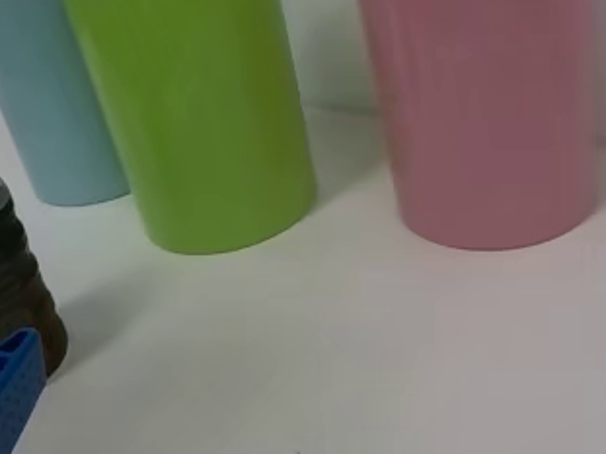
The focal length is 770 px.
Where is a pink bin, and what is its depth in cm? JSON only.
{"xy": [480, 61], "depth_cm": 47.5}
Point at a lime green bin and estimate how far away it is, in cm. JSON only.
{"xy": [188, 82], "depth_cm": 53.9}
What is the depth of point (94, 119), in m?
0.680
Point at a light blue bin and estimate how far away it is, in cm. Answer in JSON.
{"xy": [41, 61], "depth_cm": 64.9}
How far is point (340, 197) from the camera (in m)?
0.638
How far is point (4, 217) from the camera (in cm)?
45.4
